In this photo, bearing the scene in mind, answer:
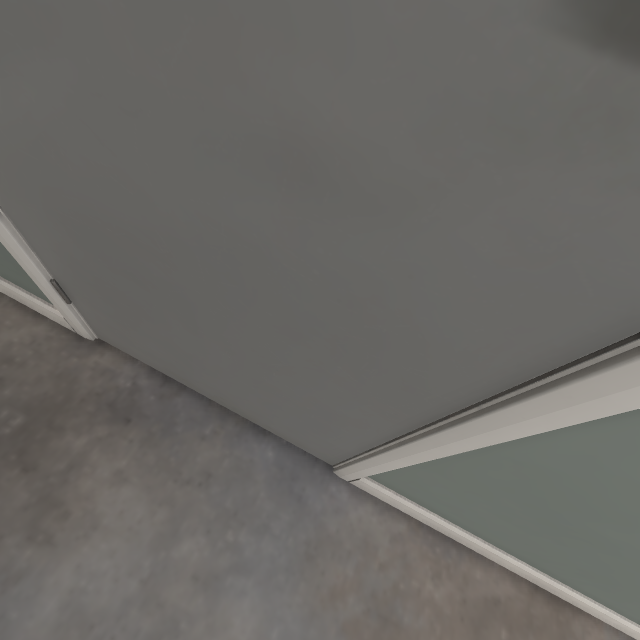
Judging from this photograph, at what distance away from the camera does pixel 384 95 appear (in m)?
0.193

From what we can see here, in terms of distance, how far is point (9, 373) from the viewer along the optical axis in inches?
33.88

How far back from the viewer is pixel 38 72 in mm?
291

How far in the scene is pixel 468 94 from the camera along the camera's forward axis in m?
0.176

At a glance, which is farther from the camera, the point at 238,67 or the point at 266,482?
the point at 266,482

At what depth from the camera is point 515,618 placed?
2.828 feet

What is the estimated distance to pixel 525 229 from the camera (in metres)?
0.217

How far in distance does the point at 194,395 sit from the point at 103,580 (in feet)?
1.429

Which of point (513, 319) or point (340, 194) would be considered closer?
point (340, 194)

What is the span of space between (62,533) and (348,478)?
2.235 ft

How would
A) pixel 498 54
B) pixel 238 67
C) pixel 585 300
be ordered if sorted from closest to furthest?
1. pixel 498 54
2. pixel 238 67
3. pixel 585 300

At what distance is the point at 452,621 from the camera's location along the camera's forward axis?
82.5cm

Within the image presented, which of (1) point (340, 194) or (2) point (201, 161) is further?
(2) point (201, 161)

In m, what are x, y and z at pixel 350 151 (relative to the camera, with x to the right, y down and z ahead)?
(0.021, -0.118, 0.227)

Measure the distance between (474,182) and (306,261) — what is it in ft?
0.554

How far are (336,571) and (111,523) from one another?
55.6 centimetres

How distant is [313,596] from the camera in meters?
0.783

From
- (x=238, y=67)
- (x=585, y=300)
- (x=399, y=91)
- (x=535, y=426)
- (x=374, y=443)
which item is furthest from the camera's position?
(x=374, y=443)

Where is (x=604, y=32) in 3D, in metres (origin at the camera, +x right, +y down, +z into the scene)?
(0.124, -0.125, 0.141)

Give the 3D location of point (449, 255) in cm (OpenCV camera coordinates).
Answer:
(10.2, -5.1, 25.6)

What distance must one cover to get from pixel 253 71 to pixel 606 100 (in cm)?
20.0

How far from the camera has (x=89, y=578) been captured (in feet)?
2.314

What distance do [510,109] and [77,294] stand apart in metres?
0.851
